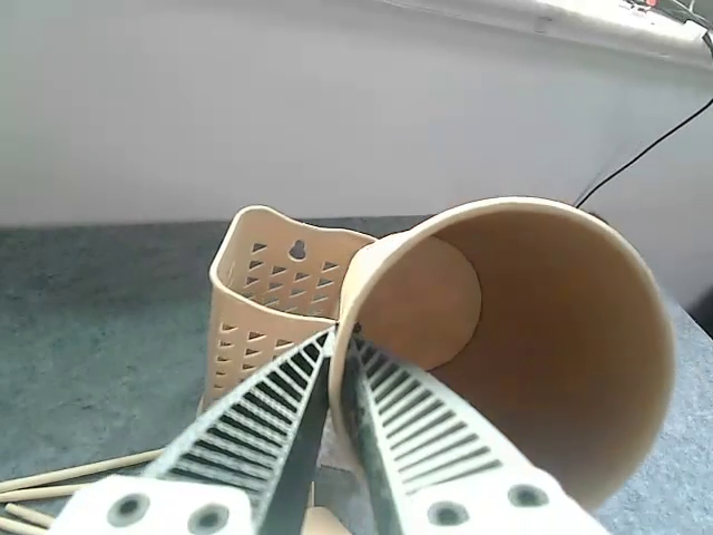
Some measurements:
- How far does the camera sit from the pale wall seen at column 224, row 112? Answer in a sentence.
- It's roughly 43.9 cm from the lens.
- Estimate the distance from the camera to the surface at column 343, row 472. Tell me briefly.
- Maybe 37.2 cm.
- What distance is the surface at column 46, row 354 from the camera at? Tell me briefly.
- About 37.3 cm from the camera.
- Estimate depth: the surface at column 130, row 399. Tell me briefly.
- Roughly 36.7 cm from the viewpoint.
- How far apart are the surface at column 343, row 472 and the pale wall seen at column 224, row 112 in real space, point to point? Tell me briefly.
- 31.2 cm
